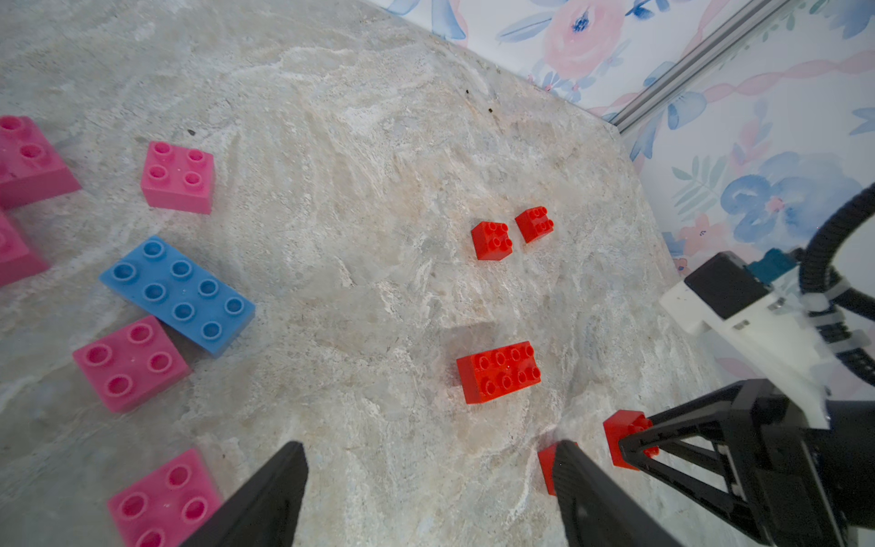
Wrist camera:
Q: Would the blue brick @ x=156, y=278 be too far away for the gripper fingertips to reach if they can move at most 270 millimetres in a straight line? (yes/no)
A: no
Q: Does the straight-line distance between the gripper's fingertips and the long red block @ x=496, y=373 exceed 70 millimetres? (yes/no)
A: yes
